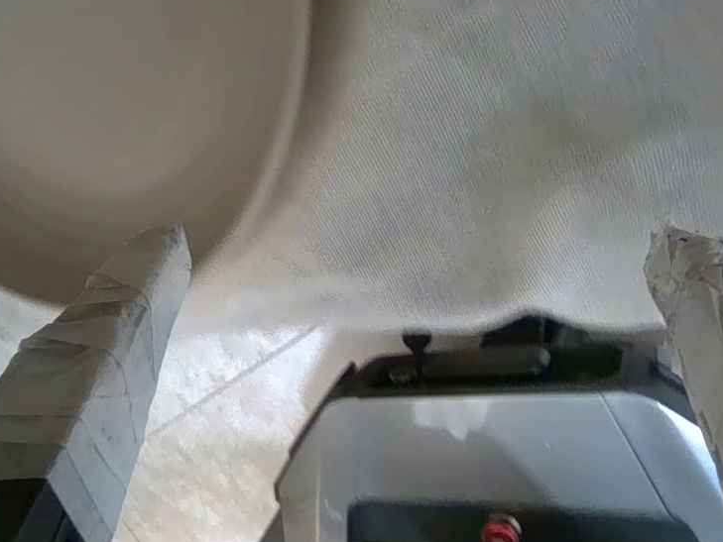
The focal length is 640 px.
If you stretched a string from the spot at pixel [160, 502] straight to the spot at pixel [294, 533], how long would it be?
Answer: About 57.9 cm.
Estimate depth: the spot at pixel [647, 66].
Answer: About 11.1 cm.
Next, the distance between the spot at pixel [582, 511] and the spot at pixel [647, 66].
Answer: About 39.1 cm.
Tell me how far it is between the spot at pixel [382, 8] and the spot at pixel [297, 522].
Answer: About 54.6 cm.
